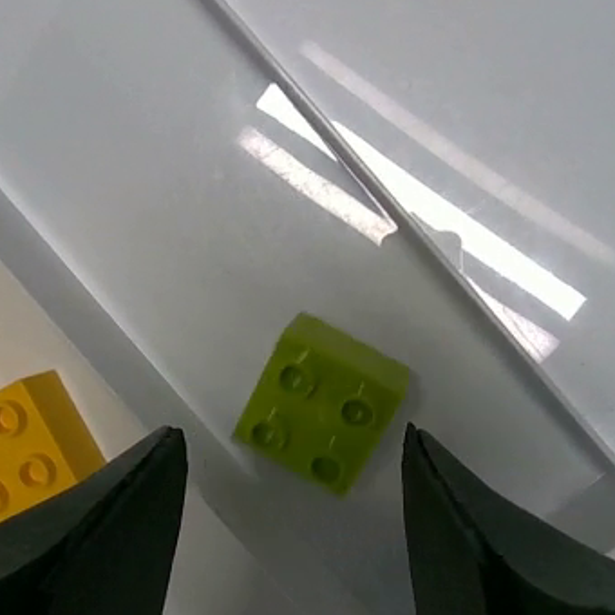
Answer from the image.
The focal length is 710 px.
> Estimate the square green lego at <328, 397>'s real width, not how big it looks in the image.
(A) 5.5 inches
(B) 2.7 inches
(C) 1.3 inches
C
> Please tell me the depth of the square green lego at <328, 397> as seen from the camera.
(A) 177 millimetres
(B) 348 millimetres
A
